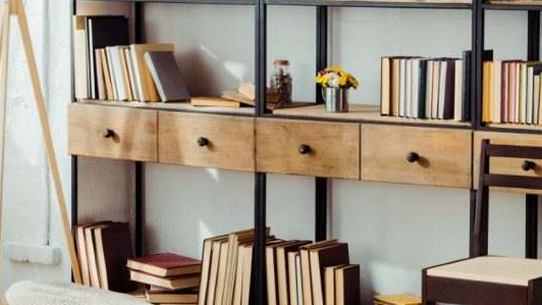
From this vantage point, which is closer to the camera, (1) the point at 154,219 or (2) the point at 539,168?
(2) the point at 539,168

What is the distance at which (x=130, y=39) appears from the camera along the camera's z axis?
5.89 metres

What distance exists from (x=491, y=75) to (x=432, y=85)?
0.22 meters

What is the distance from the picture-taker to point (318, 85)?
545cm

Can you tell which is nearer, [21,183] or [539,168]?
[539,168]

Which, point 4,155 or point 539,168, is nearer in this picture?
point 539,168

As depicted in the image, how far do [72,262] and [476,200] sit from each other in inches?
66.5

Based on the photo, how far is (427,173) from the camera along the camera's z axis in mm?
4898

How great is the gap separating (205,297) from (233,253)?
0.77ft

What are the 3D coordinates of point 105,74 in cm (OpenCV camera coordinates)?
(-67, -31, 552)

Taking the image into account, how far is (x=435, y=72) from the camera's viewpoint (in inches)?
193

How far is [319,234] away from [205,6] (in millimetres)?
1060

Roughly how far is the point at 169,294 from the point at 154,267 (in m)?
0.12

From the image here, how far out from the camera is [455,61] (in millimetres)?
4873

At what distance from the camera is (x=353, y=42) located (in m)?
5.40

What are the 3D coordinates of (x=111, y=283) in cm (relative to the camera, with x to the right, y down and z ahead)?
(-66, 54, 565)

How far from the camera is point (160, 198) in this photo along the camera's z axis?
19.4 ft

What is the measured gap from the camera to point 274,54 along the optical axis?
5.56m

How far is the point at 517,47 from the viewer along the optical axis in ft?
16.7

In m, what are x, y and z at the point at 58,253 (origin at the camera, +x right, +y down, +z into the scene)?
(-0.91, 0.43, 5.87)

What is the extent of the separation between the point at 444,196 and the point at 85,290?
4.64 ft
